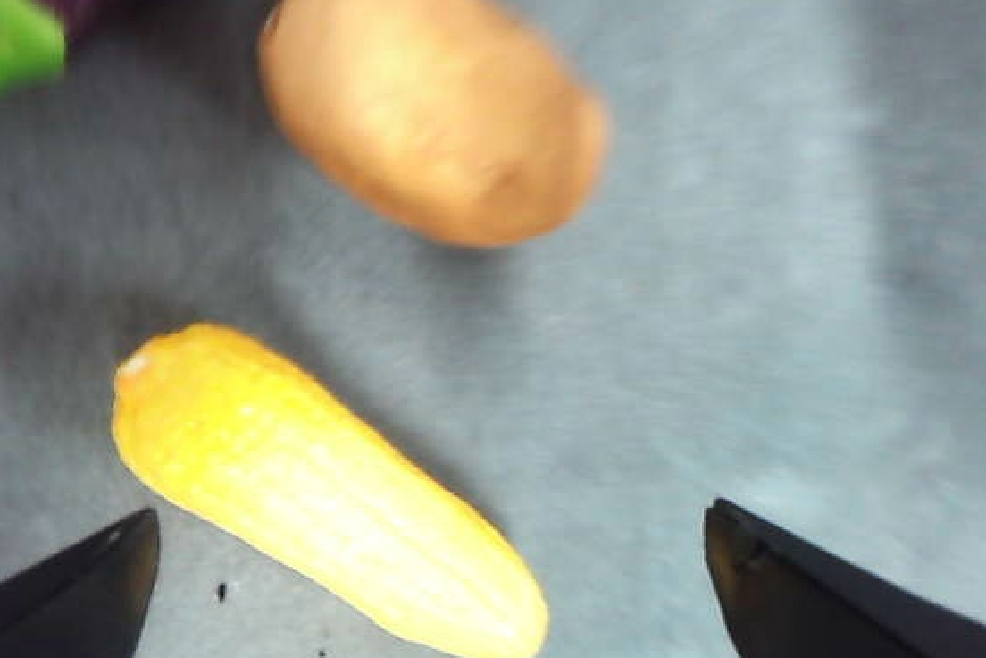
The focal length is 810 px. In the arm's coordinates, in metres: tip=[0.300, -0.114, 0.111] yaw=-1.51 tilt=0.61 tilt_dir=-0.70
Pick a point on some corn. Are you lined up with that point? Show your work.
Corn: pixel (324, 492)
Where the gripper would land if lowered vertically: (323, 501)
Offset right in the picture ≈ 0.000 m
Offset up in the picture ≈ 0.002 m
Picture right, in the arm's axes = (cos(yaw), sin(yaw)) = (cos(-1.51), sin(-1.51)) = (0.061, -0.998)
Picture up, in the arm's axes = (-sin(yaw), cos(yaw)) = (0.998, 0.061)
Move = offset right × picture right + offset up × picture up = 0.000 × (0.061, -0.998) + 0.002 × (0.998, 0.061) = (0.002, 0.000) m
New position = tip + move = (0.300, -0.114) + (0.002, 0.000) = (0.302, -0.114) m
Length of the move = √(0.002² + 0.000²) = 0.002 m
Lined up (within 0.02 m)? 0.002 < 0.02, so yes
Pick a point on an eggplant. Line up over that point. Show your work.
Eggplant: pixel (27, 8)
Where the gripper would land if lowered vertically: (323, 501)
Offset right in the picture ≈ -0.063 m
Offset up in the picture ≈ 0.108 m
Picture right, in the arm's axes = (cos(yaw), sin(yaw)) = (cos(-1.51), sin(-1.51)) = (0.061, -0.998)
Picture up, in the arm's axes = (-sin(yaw), cos(yaw)) = (0.998, 0.061)
Move = offset right × picture right + offset up × picture up = -0.063 × (0.061, -0.998) + 0.108 × (0.998, 0.061) = (0.104, 0.069) m
New position = tip + move = (0.300, -0.114) + (0.104, 0.069) = (0.404, -0.045) m
Length of the move = √(0.104² + 0.069²) = 0.125 m
Lined up already (within 0.02 m)? 0.125 ≥ 0.02, so no
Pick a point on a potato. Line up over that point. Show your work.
Potato: pixel (433, 99)
Where the gripper would land if lowered vertically: (323, 501)
Offset right in the picture ≈ 0.021 m
Offset up in the picture ≈ 0.091 m
Picture right, in the arm's axes = (cos(yaw), sin(yaw)) = (cos(-1.51), sin(-1.51)) = (0.061, -0.998)
Picture up, in the arm's axes = (-sin(yaw), cos(yaw)) = (0.998, 0.061)
Move = offset right × picture right + offset up × picture up = 0.021 × (0.061, -0.998) + 0.091 × (0.998, 0.061) = (0.092, -0.015) m
New position = tip + move = (0.300, -0.114) + (0.092, -0.015) = (0.392, -0.129) m
Length of the move = √(0.092² + (-0.015)²) = 0.093 m
Lined up already (within 0.02 m)? 0.093 ≥ 0.02, so no
